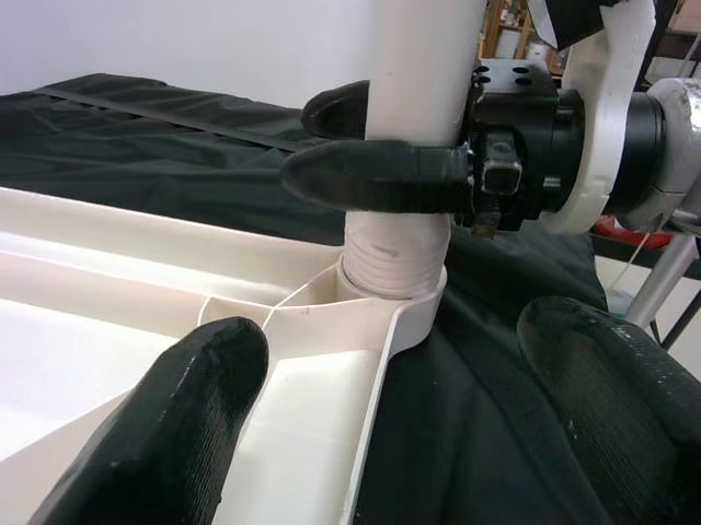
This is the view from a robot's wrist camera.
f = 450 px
**Determine whether pixel (205,372) or pixel (516,496) is closer to the camera. Use a full sentence.**
Weighing pixel (205,372) against pixel (516,496) for camera distance, the nearer is pixel (205,372).

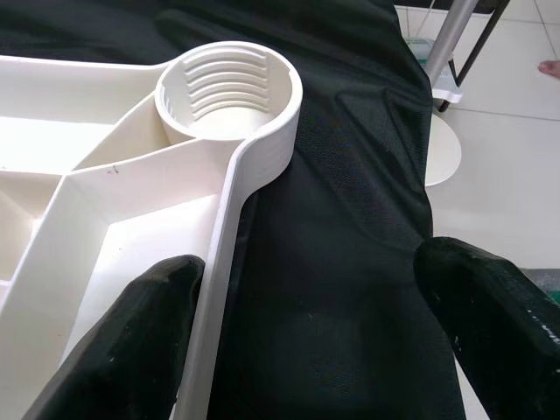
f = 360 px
**Determine whether pixel (523,283) or the empty threaded socket @ (229,87) is closer to the camera. Use a full sentence.**
Weighing pixel (523,283) against the empty threaded socket @ (229,87) for camera distance, the nearer is pixel (523,283).

